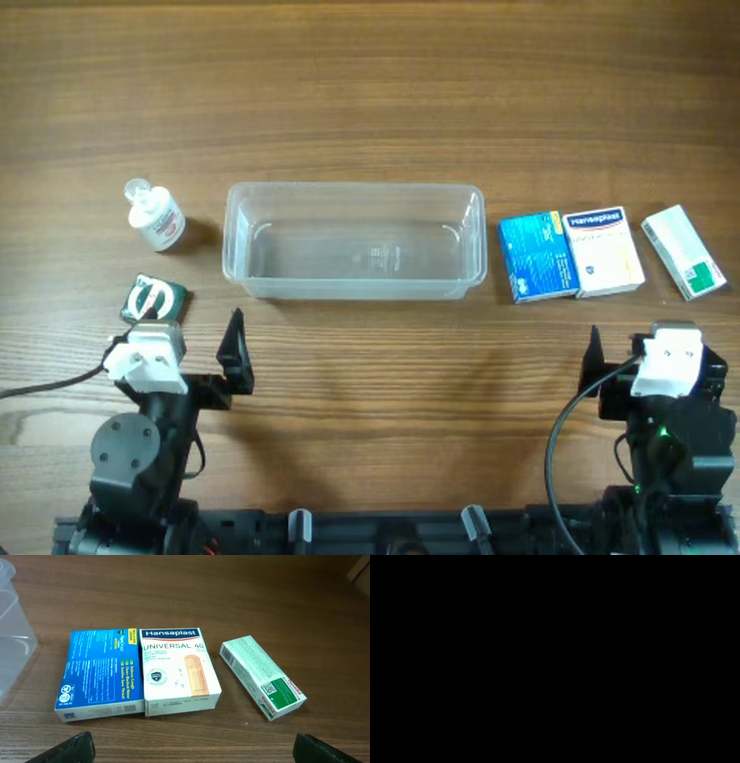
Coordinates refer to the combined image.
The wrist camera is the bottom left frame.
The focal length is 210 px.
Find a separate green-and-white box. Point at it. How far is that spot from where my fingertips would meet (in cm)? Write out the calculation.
Where the fingertips would meet: pixel (199, 743), depth ≈ 9.5 cm
Separate green-and-white box: pixel (262, 677), depth ≈ 25.9 cm
Ahead = object depth − fingertip depth = 25.9 − 9.5 = 16.4 cm
Right of the fingertips ≈ 7.9 cm
Down from the fingertips ≈ -2.1 cm
Distance = √(ahead² + right² + down²) = √(16.4² + 7.9² + (-2.1)²) = 18.3 cm
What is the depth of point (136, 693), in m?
0.21
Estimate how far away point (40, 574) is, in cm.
37.1
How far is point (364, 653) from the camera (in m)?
0.39
